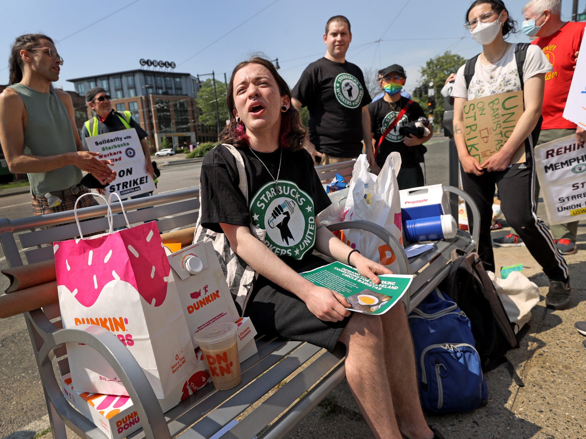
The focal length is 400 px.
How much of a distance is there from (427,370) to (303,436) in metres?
0.70

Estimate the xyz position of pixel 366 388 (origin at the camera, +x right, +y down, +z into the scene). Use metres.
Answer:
(0.28, 0.63, 1.50)

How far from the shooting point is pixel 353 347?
153 cm

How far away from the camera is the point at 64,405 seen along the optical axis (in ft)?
4.79

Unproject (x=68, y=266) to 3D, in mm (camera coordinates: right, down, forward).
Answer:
(-724, 151, 1297)

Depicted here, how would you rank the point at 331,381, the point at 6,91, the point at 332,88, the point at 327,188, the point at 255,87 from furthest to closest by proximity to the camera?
the point at 332,88, the point at 327,188, the point at 6,91, the point at 255,87, the point at 331,381

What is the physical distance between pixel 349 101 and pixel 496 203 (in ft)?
10.3

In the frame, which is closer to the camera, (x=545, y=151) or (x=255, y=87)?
(x=255, y=87)

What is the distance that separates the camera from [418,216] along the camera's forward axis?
3.07 metres

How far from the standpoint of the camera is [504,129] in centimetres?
297

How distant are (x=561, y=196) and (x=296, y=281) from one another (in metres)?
2.99

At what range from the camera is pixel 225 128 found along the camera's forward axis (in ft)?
6.81

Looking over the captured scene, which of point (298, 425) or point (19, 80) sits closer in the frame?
point (298, 425)

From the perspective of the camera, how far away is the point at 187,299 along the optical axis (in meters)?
1.51

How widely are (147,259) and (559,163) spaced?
11.7ft

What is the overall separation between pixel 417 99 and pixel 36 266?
5024cm

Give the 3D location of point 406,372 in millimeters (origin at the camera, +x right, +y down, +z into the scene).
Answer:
(493, 667, 1733)

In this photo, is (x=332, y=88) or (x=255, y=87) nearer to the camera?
(x=255, y=87)

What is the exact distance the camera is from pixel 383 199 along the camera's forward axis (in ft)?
7.94

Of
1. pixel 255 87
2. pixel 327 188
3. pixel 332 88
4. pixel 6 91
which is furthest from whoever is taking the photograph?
pixel 332 88

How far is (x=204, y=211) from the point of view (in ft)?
5.75

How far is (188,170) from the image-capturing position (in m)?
23.7

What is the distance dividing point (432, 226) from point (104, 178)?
2289 millimetres
